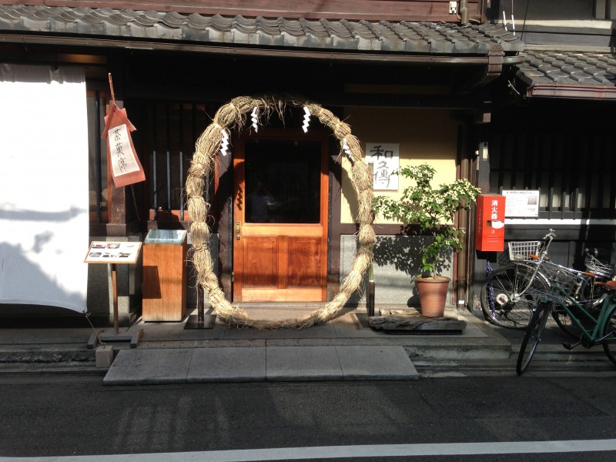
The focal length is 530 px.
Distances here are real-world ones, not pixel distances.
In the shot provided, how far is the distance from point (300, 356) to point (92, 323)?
2.79m

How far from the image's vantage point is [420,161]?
788cm

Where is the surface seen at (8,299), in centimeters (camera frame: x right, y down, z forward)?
(-356, 81, 630)

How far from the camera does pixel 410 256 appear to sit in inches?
310

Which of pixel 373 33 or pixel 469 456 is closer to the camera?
pixel 469 456

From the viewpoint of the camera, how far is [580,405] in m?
5.25

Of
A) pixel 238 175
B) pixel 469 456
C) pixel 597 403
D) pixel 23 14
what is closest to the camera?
pixel 469 456

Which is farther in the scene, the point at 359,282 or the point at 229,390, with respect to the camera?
the point at 359,282

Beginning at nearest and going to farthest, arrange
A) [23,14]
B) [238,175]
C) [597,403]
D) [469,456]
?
1. [469,456]
2. [597,403]
3. [23,14]
4. [238,175]

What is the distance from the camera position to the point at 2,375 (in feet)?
19.3

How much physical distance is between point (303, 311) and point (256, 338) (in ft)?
4.05

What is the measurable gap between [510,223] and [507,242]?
30cm

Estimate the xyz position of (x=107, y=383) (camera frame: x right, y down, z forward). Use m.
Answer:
(-2.12, 1.61, 5.60)

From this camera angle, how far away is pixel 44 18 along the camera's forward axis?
606 cm

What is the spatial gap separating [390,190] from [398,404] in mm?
3514

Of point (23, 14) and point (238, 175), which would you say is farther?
point (238, 175)

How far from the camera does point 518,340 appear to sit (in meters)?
6.89

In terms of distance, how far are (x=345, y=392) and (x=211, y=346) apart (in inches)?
70.2

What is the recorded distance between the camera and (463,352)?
6.47 metres

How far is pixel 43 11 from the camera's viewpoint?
666 cm

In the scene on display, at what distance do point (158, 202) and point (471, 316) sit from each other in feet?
16.0

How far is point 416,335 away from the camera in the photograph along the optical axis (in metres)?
6.70

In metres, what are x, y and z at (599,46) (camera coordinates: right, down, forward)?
(4.51, -2.85, 8.18)
